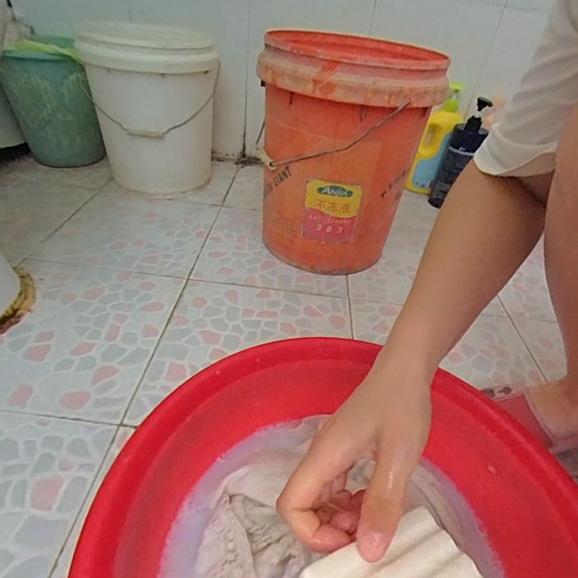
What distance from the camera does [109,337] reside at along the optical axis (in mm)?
560

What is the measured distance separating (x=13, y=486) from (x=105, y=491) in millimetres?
200

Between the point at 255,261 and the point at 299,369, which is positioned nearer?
the point at 299,369

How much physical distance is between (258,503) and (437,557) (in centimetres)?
17.4

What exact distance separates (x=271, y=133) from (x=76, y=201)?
483mm

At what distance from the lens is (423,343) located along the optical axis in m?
0.269

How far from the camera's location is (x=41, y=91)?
31.39 inches

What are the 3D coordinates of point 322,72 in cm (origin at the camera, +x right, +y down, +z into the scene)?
(4.7, -29.8, 52.7)

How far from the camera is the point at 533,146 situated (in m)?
0.269

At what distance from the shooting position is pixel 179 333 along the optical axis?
0.580 meters

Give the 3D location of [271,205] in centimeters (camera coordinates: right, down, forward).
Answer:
(-3.4, -15.7, 72.1)

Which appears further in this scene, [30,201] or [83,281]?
[30,201]

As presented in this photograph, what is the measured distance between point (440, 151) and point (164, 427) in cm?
101.7

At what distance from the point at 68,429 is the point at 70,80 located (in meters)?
0.713

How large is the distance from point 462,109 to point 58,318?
1.060 metres

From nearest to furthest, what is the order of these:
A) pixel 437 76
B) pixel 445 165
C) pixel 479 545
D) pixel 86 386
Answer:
pixel 479 545
pixel 86 386
pixel 437 76
pixel 445 165

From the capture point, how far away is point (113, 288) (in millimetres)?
643

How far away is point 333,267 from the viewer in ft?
2.428

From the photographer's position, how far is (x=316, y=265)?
0.738 m

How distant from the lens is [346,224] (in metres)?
0.678

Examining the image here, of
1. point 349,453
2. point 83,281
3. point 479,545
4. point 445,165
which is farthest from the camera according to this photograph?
point 445,165

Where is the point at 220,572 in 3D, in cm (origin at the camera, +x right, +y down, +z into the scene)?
(-5.6, 23.3, 31.4)

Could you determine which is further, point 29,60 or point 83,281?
point 29,60
